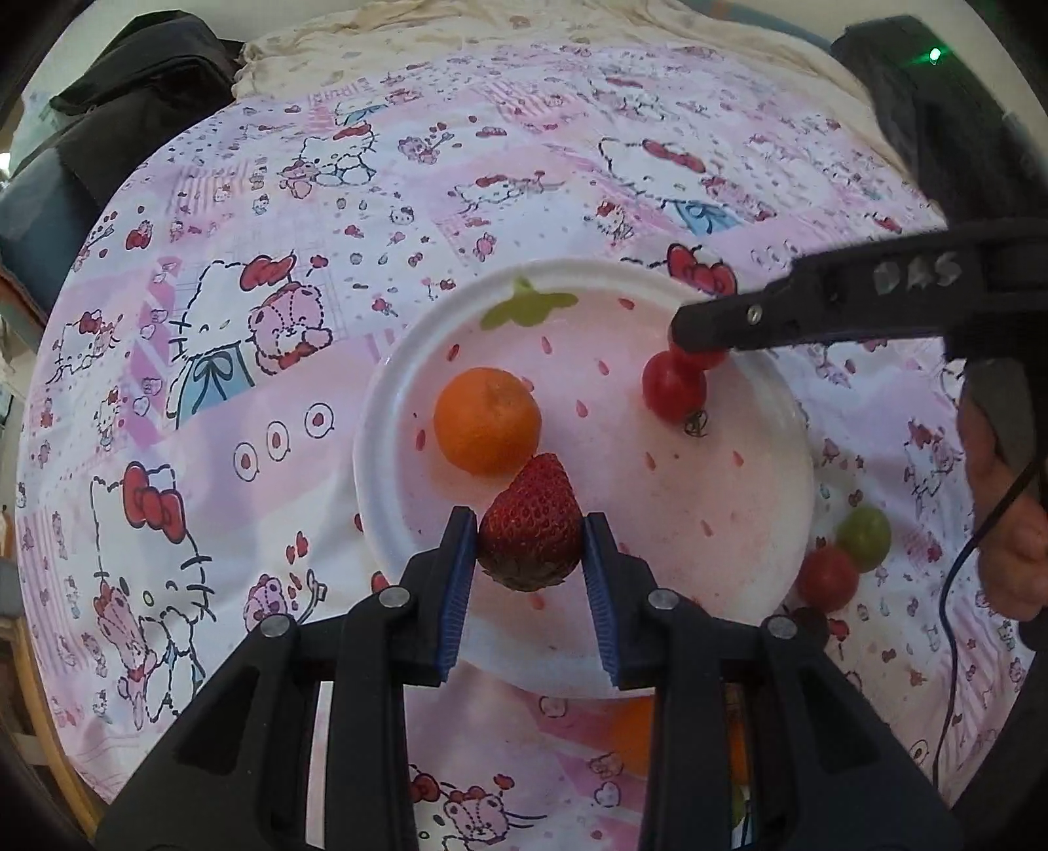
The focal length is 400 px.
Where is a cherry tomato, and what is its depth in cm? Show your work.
Position in the image: (674, 397)
Opposite edges: (655, 414), (682, 373)
Size in pixels = √((682 − 655)² + (414 − 373)²) = 49 px
Real size ≈ 2.2 cm
Distance from the camera = focal length × real size ÷ size in pixels = 400 × 2.2 ÷ 49 = 18.0 cm
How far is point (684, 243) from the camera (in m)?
0.212
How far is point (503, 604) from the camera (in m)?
0.141
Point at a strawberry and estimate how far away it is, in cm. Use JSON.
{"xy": [529, 542], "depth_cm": 10.5}
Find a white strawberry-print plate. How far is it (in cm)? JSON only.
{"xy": [714, 509], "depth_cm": 16.9}
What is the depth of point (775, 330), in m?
0.101
